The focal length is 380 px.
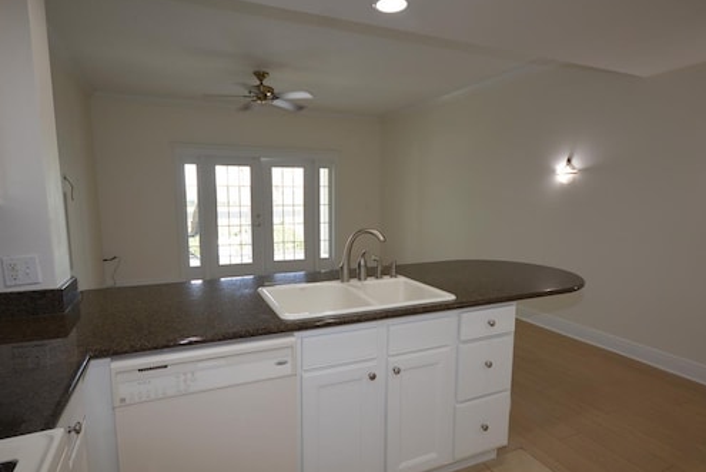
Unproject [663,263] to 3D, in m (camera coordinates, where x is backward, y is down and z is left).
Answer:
(-3.02, 0.21, -2.45)

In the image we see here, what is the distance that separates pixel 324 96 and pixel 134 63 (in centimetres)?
215

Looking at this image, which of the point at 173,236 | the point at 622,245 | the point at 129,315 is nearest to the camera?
the point at 129,315

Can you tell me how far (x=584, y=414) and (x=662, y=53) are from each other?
243cm

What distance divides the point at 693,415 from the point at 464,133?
11.3 feet

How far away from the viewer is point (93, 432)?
124cm

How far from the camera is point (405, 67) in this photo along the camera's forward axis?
3870 mm

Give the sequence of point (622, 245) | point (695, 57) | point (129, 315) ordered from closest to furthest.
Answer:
1. point (129, 315)
2. point (695, 57)
3. point (622, 245)

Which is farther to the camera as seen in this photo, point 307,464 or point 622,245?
point 622,245

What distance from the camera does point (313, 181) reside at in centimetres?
606

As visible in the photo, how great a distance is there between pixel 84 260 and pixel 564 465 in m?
4.29

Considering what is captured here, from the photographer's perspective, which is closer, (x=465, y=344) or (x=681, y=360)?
(x=465, y=344)

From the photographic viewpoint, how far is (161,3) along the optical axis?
255 cm

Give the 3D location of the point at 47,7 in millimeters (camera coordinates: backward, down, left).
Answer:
(-2566, -1508, 2020)

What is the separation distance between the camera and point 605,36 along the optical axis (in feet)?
7.56

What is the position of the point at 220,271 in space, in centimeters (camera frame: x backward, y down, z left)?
(-561, 52, 194)

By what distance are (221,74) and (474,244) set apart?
3.42 meters

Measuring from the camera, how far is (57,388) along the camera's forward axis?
1008 mm

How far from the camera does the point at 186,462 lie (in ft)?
4.43

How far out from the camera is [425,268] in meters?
2.47

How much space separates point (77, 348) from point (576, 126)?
13.0 feet

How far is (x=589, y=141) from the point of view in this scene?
3.44 metres
